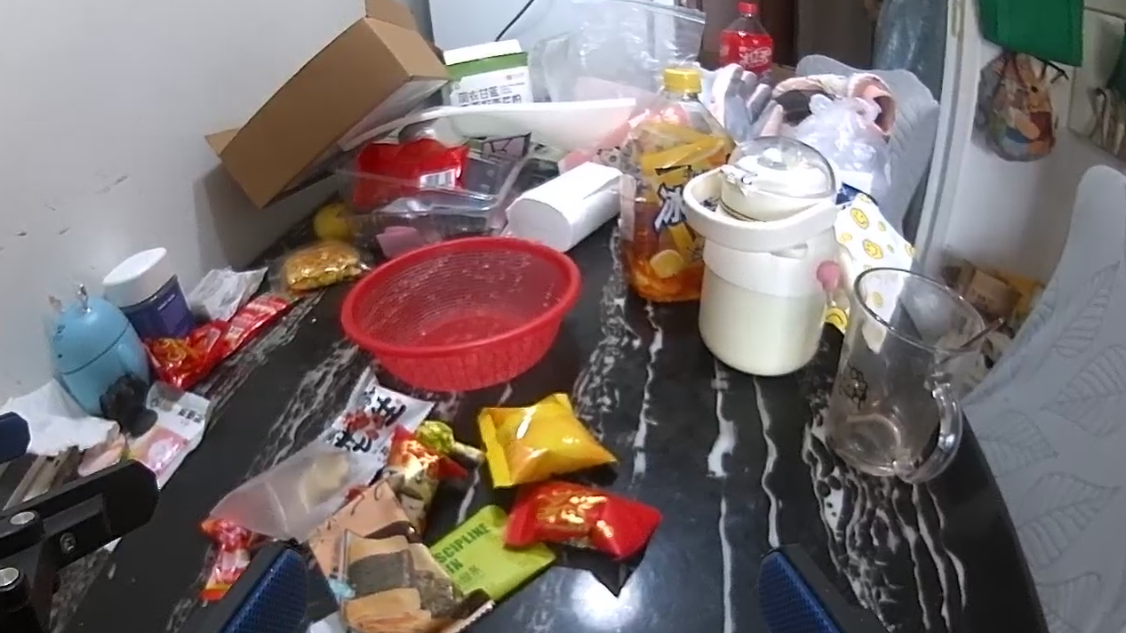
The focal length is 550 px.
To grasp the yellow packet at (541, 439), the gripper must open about 62 mm.
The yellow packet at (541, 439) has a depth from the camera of 310 mm.
